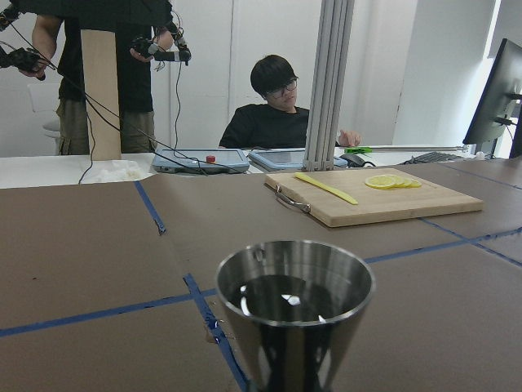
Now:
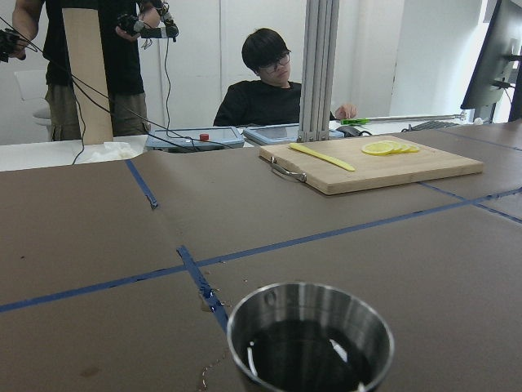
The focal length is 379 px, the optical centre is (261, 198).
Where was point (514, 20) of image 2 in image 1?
[516, 60]
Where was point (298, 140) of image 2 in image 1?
[303, 169]
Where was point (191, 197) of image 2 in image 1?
[198, 223]
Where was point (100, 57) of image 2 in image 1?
[114, 77]
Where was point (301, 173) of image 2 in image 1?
[305, 204]
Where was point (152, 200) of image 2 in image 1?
[160, 225]
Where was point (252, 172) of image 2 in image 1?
[257, 200]
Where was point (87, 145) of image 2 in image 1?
[95, 161]
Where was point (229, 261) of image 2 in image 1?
hidden
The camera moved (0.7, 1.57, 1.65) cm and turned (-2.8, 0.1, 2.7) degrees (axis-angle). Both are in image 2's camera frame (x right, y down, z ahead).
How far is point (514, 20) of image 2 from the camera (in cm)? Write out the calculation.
Same point in image 1: (516, 60)
Lens distortion: small
Corrected for the turn = (516, 60) rotated by (2.8, -0.1, -2.7) degrees = (513, 27)
Parallax in y = 27 - 20 = 7 px, too small to triangulate
Depth by eye: about 116.8 cm
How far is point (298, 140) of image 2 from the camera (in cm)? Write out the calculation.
Same point in image 1: (303, 169)
Lens distortion: small
Corrected for the turn = (303, 169) rotated by (2.8, -0.1, -2.7) degrees = (301, 148)
Parallax in y = 148 - 140 = 8 px, too small to triangulate
Depth by eye: about 83.1 cm
